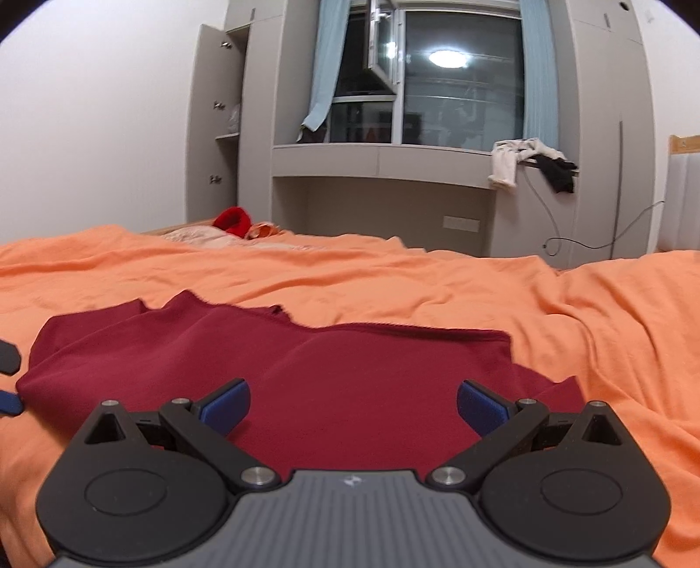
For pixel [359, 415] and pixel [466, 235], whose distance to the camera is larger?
Pixel [466, 235]
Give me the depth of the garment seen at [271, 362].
26.8 cm
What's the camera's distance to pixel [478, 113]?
221.1 cm
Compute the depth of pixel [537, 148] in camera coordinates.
154.1 cm
